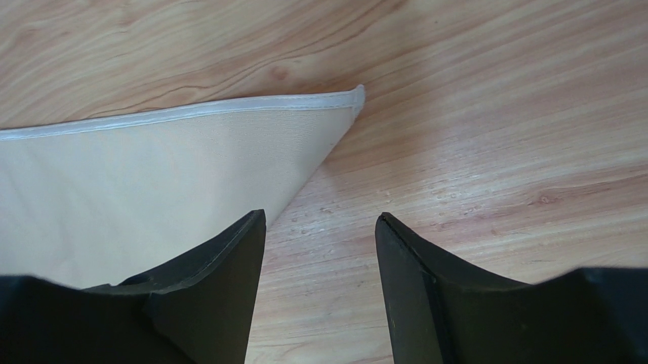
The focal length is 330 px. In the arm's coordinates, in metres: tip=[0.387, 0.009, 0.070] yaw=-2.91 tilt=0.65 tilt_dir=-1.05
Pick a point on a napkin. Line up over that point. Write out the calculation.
Napkin: pixel (153, 182)
Where the gripper would land: (337, 187)
Error right in the image ≈ -0.129 m
Error up in the image ≈ -0.003 m
Image right, in the arm's axes = (cos(yaw), sin(yaw)) = (cos(-2.91), sin(-2.91)) = (-0.973, -0.230)
Image up, in the arm's axes = (-sin(yaw), cos(yaw)) = (0.230, -0.973)
Move = error right · image right + error up · image up = -0.129 · (-0.973, -0.230) + (-0.003) · (0.230, -0.973) = (0.125, 0.033) m
New position = tip + move = (0.387, 0.009) + (0.125, 0.033) = (0.512, 0.042) m
Length of the move = √(0.125² + 0.033²) = 0.129 m
Lined up to begin with (within 0.02 m)? 0.129 ≥ 0.02, so no
